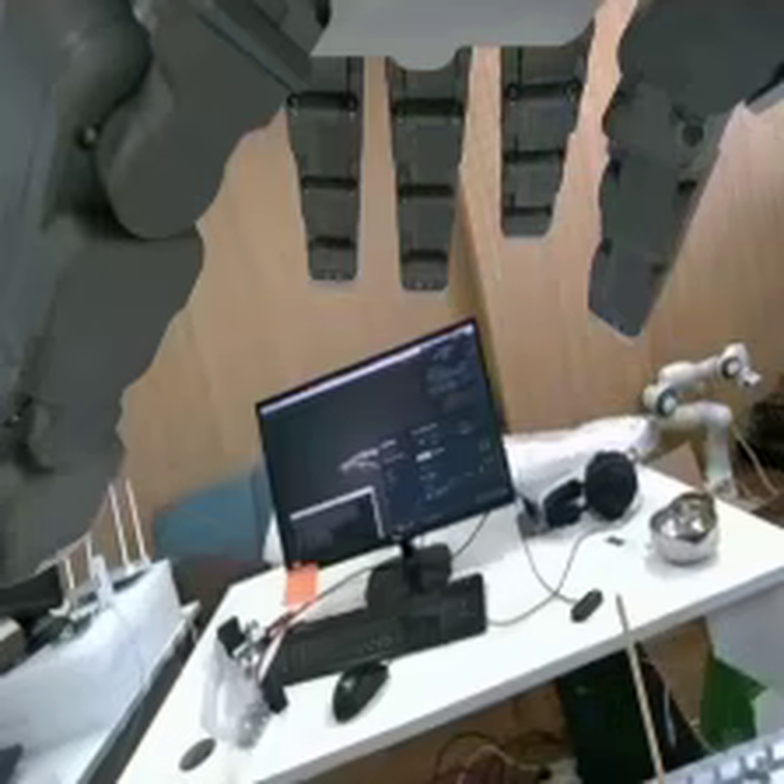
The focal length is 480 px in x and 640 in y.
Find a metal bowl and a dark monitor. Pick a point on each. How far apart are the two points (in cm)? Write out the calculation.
Metal bowl: pixel (687, 530), depth ≈ 82.7 cm
Dark monitor: pixel (400, 446), depth ≈ 109.4 cm
Offset in the image plane ≈ 50.4 cm
Depth offset = 109.4 - 82.7 = 26.7 cm
Total distance = √(offset in the image plane² + depth offset²) = √(50.4² + 26.7²) = 57.0 cm
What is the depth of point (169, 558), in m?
2.525
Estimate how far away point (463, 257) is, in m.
2.838
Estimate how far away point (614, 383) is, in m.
2.667
